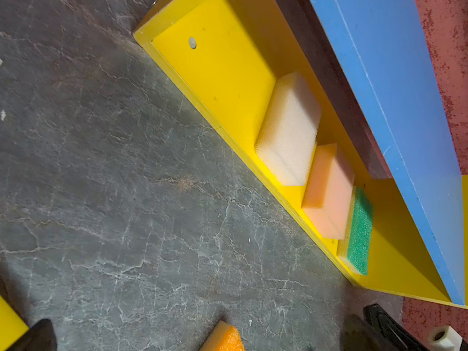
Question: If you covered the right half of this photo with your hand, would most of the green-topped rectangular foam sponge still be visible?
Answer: No

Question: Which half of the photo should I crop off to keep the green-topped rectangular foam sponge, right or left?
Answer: Left

